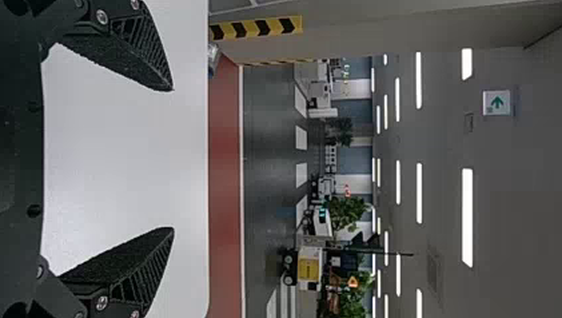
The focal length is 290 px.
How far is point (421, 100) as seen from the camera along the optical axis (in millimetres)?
6010

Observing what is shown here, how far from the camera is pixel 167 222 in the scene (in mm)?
503

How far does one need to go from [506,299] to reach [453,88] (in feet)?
9.28

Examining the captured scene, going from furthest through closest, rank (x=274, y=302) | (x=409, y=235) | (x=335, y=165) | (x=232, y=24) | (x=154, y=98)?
(x=335, y=165) > (x=409, y=235) > (x=274, y=302) > (x=232, y=24) > (x=154, y=98)

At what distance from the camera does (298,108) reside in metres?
7.26

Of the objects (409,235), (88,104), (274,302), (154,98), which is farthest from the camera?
(409,235)

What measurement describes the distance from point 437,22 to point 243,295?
3.32 m

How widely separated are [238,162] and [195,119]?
276.6cm

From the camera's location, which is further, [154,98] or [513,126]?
[513,126]

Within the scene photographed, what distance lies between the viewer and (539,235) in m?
2.36

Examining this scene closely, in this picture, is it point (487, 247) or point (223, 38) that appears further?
point (487, 247)

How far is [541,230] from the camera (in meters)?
2.34

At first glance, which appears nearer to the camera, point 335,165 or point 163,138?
point 163,138

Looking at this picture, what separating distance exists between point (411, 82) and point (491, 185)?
4.44m

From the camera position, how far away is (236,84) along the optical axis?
333.2 cm

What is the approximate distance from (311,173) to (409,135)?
346.6cm

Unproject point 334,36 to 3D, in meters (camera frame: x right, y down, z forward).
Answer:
(0.433, -0.990, 2.328)

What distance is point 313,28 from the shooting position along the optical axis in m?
2.17

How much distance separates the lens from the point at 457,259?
13.520ft

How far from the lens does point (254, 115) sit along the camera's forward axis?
391.8 cm

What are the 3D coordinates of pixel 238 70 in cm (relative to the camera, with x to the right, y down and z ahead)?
(-48.5, -101.1, 329.9)

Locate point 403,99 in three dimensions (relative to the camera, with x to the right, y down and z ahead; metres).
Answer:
(3.330, -1.612, 7.770)

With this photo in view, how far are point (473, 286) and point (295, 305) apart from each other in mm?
3839
